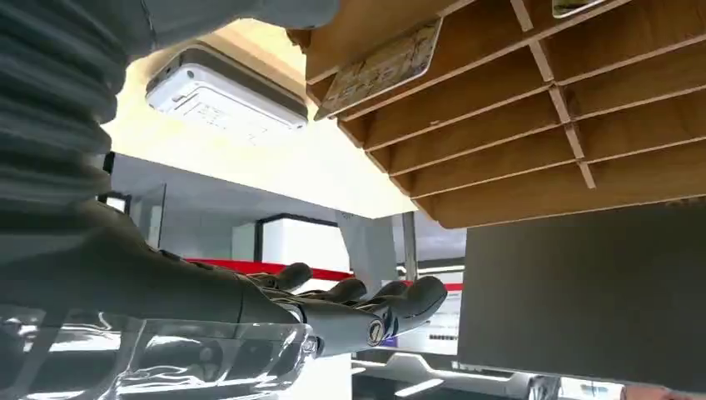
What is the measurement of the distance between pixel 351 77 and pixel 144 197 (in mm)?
3425

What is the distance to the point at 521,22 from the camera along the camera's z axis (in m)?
0.129

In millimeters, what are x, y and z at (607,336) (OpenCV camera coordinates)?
(170, 89, 238)

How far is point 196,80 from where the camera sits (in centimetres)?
26.1

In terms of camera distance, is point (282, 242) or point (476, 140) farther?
point (282, 242)

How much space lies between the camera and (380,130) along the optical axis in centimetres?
20.1

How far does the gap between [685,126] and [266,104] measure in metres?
0.263

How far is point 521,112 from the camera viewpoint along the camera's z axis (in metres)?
0.171

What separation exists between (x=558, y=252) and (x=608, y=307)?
0.166 feet

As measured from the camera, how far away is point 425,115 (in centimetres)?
18.2

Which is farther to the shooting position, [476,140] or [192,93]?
[192,93]

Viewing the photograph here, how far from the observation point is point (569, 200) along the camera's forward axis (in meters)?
0.192

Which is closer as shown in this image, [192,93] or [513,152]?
[513,152]

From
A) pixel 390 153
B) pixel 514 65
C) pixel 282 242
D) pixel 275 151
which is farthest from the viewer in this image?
pixel 282 242

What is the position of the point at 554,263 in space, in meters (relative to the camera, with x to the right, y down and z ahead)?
(0.156, 0.047, 0.278)

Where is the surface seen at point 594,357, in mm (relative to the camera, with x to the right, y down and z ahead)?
(161, 103, 237)

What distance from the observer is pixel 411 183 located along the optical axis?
235 millimetres

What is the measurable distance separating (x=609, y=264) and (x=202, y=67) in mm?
324

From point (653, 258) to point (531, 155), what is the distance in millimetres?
141

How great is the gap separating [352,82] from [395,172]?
80mm

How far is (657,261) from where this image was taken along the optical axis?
0.794ft

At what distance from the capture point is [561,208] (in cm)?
19.4

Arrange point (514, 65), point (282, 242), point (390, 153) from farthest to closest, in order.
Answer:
point (282, 242), point (390, 153), point (514, 65)
